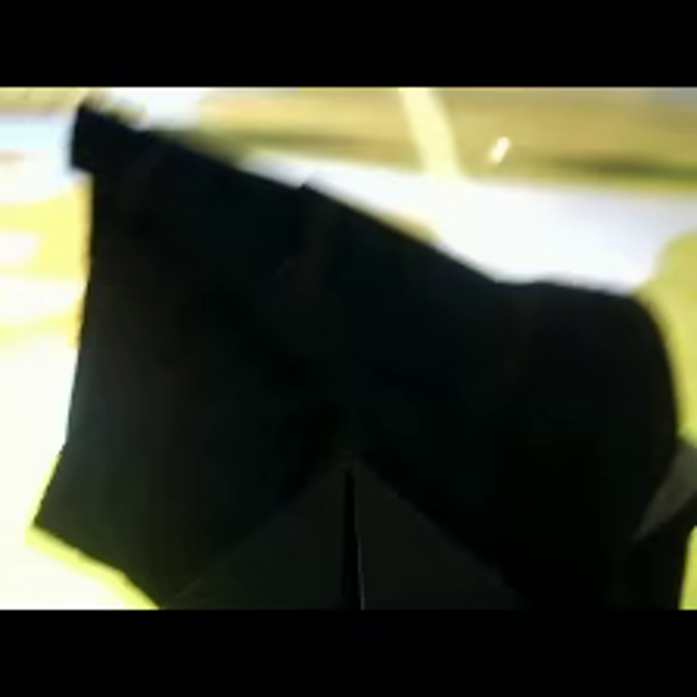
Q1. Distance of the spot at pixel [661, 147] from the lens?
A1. 0.705 m from the camera.

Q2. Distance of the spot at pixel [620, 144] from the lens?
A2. 0.687 m from the camera.

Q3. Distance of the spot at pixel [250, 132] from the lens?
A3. 0.497 m from the camera.

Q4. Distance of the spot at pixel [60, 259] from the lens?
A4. 0.402 m from the camera.

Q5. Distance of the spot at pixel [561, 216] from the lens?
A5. 0.603 m from the camera.

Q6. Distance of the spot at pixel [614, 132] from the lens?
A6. 0.690 m from the camera.

